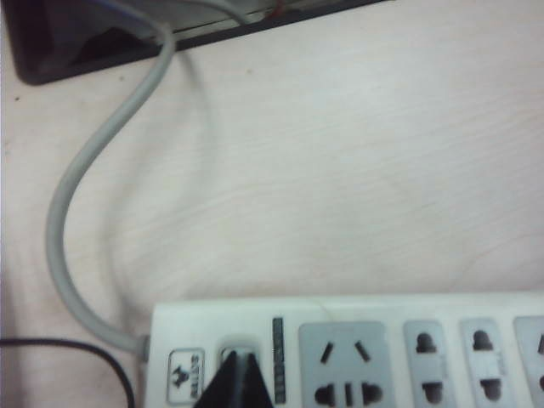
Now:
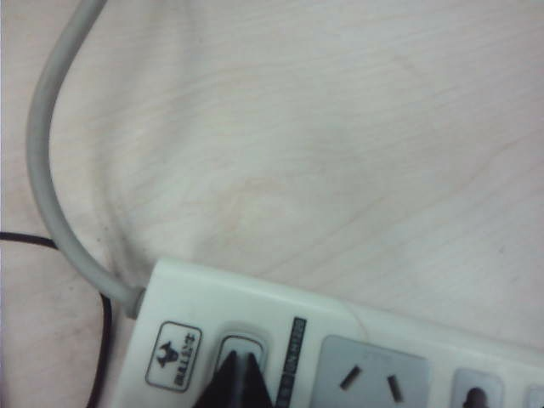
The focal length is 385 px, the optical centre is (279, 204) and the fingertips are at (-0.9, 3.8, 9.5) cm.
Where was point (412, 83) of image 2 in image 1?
[397, 198]
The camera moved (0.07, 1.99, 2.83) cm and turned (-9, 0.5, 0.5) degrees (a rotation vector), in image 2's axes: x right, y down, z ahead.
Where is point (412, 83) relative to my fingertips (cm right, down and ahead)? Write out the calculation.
In image 1: (397, 198)
Lens distortion: small
With the camera's turn undone = (397, 198) rotated by (9, -0.5, -0.5) degrees = (395, 136)
Shift in y = 136 - 83 = 53 px
Pixels from centre = 136 - 204 = -68 px
Depth = (focal length * move down - pixels from centre * move ahead) / shift = (385 * 1.99 - (-68) * 2.83) / 53 = (766.15 - (-192.44)) / 53 = 958.59 / 53 = 18.1 cm
Right of the camera = (x - centre x) * depth / focal length = (412 - 279) * 18.1 / 385 = 6.3 cm
Down from the camera = (y - centre y) * depth / focal length = (83 - 204) * 18.1 / 385 = -5.7 cm
From the fingertips = (right, down, depth) - fingertips = (6.3, -5.7, 18.1) - (-0.9, 3.8, 9.5) = (7.2, -9.5, 8.6) cm
Between the fingers? no
